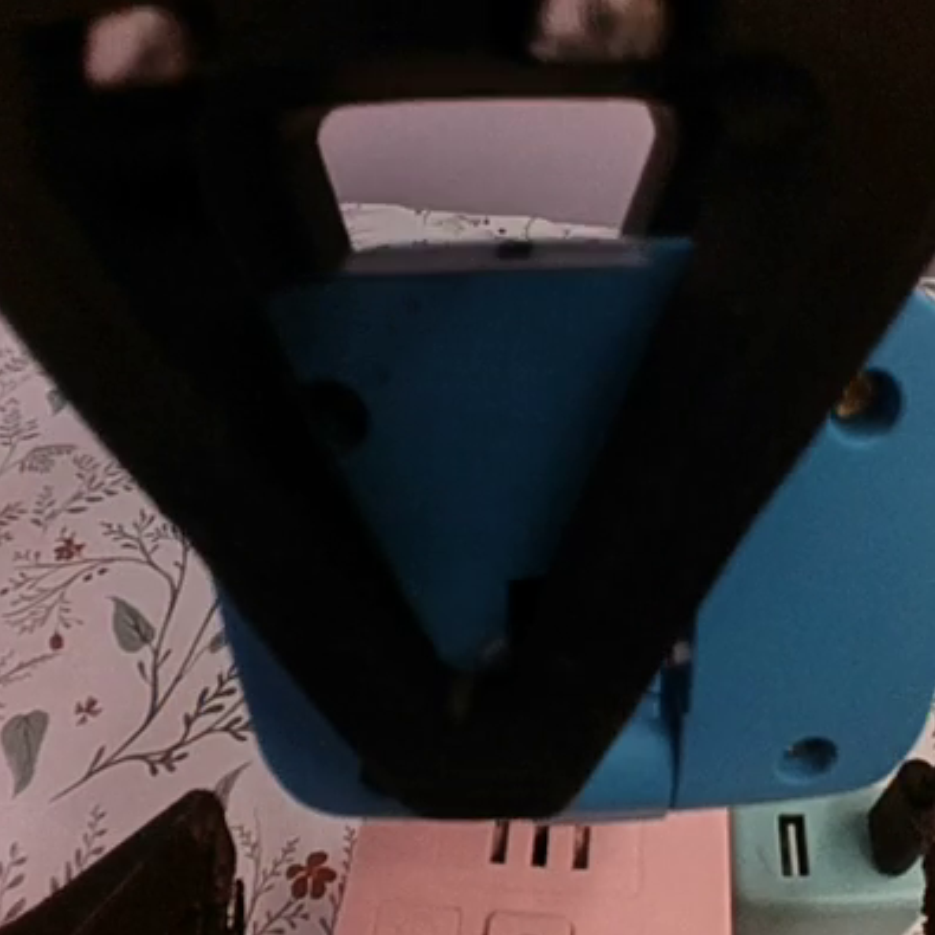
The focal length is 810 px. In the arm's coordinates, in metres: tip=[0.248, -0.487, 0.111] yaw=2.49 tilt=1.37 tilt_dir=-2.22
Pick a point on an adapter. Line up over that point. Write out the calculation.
Adapter: pixel (467, 919)
Spot straight below the gripper: (580, 852)
Gap right in the picture ≈ -0.017 m
Gap up in the picture ≈ -0.003 m
Picture right, in the arm's axes = (cos(yaw), sin(yaw)) = (cos(2.49), sin(2.49)) = (-0.795, 0.606)
Picture up, in the arm's axes = (-sin(yaw), cos(yaw)) = (-0.606, -0.795)
Move = gap right × picture right + gap up × picture up = -0.017 × (-0.795, 0.606) + (-0.003) × (-0.606, -0.795) = (0.015, -0.008) m
Goal = tip + move = (0.248, -0.487) + (0.015, -0.008) = (0.263, -0.495) m
Length of the move = √(0.015² + (-0.008)²) = 0.017 m
Lined up before the move (within 0.02 m)? 0.017 < 0.02, so yes
